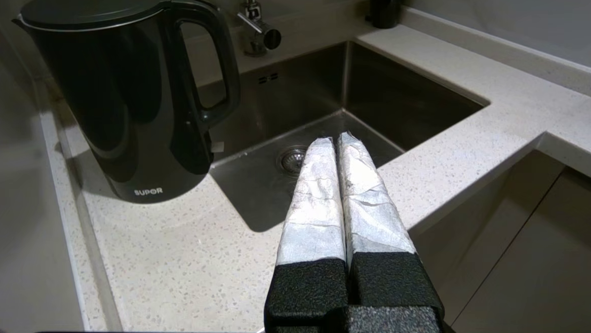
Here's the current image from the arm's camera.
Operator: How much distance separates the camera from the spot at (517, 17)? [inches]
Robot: Estimated at 26.3 inches.
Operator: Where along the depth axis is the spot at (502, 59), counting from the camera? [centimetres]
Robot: 71.4 centimetres from the camera.
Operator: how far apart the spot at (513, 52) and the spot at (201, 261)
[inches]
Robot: About 29.1 inches.
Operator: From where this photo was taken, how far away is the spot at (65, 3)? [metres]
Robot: About 0.324 metres.
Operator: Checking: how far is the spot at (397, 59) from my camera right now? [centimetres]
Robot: It's roughly 75.1 centimetres from the lens.
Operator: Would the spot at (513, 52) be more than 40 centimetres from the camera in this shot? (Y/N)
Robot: Y.
